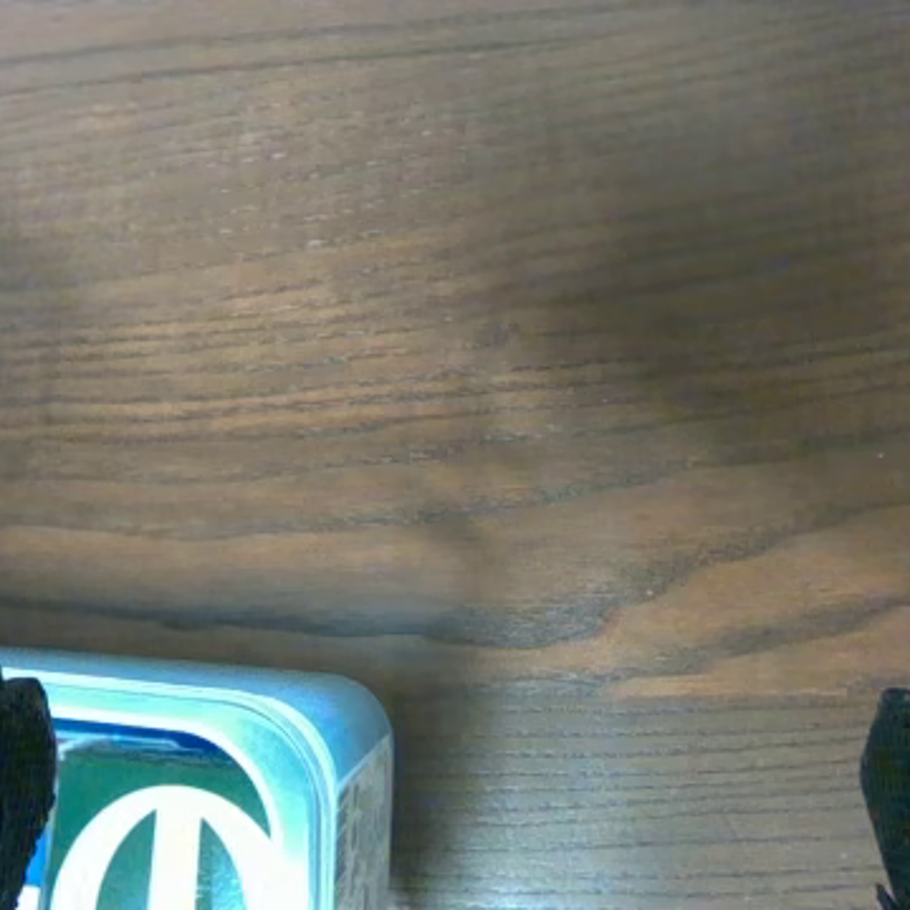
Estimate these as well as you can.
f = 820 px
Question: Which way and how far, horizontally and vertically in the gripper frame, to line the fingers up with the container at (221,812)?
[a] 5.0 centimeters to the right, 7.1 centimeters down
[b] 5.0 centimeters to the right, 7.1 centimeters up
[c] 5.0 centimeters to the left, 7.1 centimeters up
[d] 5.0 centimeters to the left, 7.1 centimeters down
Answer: [d] 5.0 centimeters to the left, 7.1 centimeters down

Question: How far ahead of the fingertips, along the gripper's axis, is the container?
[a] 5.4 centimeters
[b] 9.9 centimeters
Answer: [a] 5.4 centimeters

